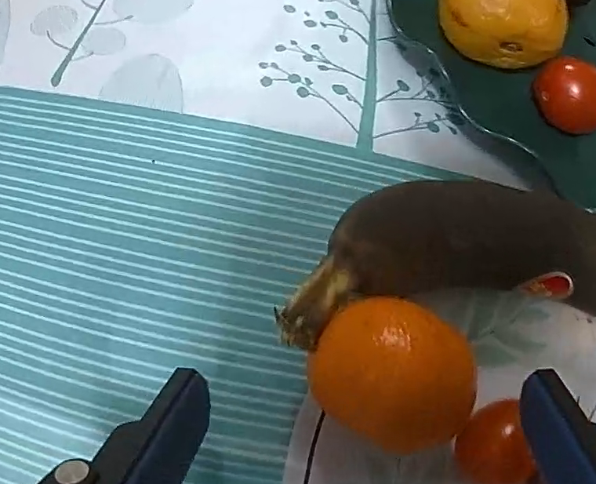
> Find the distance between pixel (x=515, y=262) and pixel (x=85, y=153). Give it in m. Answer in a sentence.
The distance of pixel (x=515, y=262) from pixel (x=85, y=153) is about 0.150 m.
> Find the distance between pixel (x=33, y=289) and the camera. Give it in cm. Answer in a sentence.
Pixel (x=33, y=289) has a depth from the camera of 14.3 cm.
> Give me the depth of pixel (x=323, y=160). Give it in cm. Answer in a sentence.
Measured from the camera, pixel (x=323, y=160) is 17.0 cm away.
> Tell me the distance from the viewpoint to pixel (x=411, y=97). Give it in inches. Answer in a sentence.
Measured from the camera, pixel (x=411, y=97) is 7.3 in away.
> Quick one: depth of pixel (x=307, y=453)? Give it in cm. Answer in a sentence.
The z-distance from the camera to pixel (x=307, y=453) is 13.5 cm.
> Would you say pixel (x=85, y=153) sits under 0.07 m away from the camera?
No.
